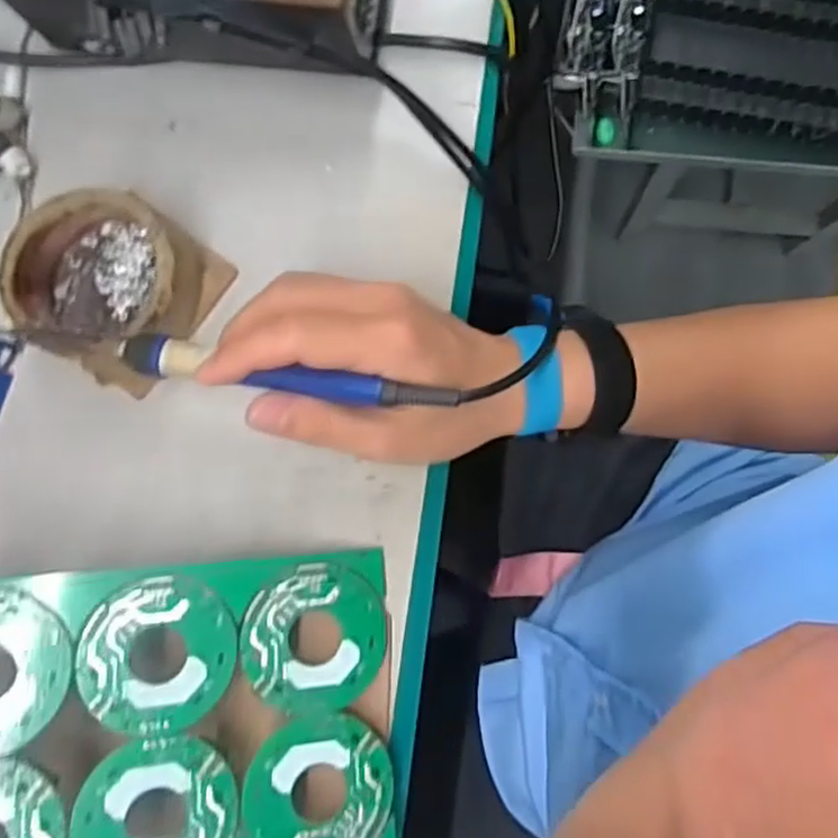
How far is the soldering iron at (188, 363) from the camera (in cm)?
32.7
